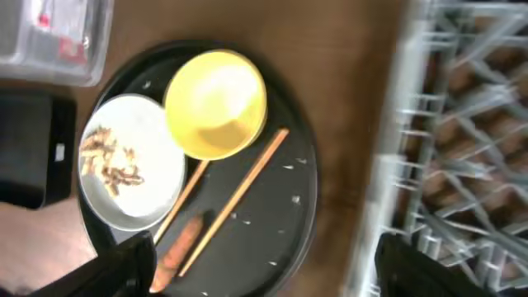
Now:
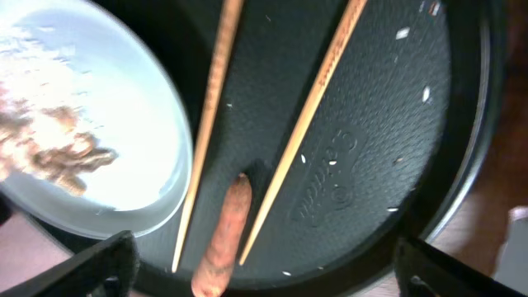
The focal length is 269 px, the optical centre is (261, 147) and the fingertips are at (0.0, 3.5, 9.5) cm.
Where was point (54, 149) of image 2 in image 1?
[116, 168]
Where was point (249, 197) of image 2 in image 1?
[199, 227]
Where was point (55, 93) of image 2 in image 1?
[132, 141]
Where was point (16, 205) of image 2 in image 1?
[78, 192]
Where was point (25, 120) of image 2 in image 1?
[112, 149]
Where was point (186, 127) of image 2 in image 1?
[183, 177]
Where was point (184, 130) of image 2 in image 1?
[182, 179]
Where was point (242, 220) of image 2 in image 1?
[190, 239]
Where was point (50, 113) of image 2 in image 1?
[125, 150]
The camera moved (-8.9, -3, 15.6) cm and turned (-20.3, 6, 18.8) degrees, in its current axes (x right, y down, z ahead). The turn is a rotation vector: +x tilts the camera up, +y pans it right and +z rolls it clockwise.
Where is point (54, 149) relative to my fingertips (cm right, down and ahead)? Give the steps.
In image 1: (116, 168)
Lens distortion: small
With the camera's turn undone = (116, 168) rotated by (20.3, -6, -18.8) degrees = (77, 126)
Shift in x = 77 - 54 = 23 px
Pixels from centre = 77 - 261 = -184 px
Depth = (focal length * move right - pixels from centre * move ahead) / shift = (269 * (-8.9) - (-184) * 15.6) / 23 = (-2394.1 - (-2870.4)) / 23 = 476.3 / 23 = 20.7 cm
Right of the camera: about -16.1 cm
Down from the camera: about 0.2 cm
From the fingertips = (right, down, depth) - fingertips = (-16.1, 0.2, 20.7) - (0.0, 3.5, 9.5) = (-16.1, -3.3, 11.2) cm
Between the fingers? no
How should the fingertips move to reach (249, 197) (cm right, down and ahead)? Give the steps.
In image 1: (199, 227)
Lens distortion: small
With the camera's turn undone = (199, 227) rotated by (20.3, -6, -18.8) degrees = (186, 151)
Shift in x = 186 - 249 = -63 px
Pixels from centre = 186 - 261 = -75 px
Depth = (focal length * move right - pixels from centre * move ahead) / shift = (269 * (-8.9) - (-75) * 15.6) / (-63) = (-2394.1 - (-1170)) / (-63) = -1224.1 / (-63) = 19.4 cm
Right of the camera = (x - centre x) * depth / focal length = (249 - 261) * 19.4 / 269 = -0.9 cm
Down from the camera = (y - centre y) * depth / focal length = (197 - 147) * 19.4 / 269 = 3.6 cm
From the fingertips = (right, down, depth) - fingertips = (-0.9, 3.6, 19.4) - (0.0, 3.5, 9.5) = (-0.9, 0.1, 9.9) cm
Between the fingers? no
